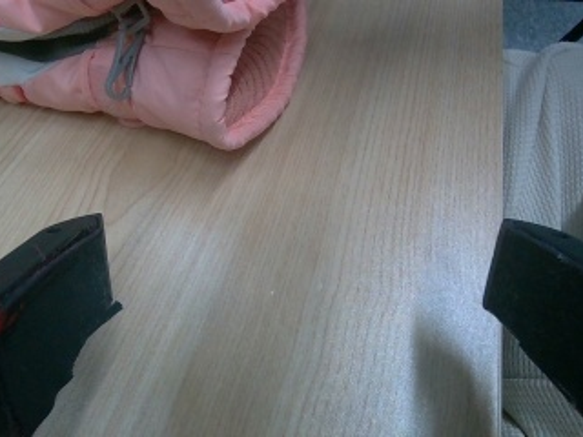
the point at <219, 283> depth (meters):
0.12
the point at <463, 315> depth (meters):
0.12
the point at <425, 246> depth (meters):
0.13
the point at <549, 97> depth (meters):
0.20
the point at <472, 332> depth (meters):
0.11
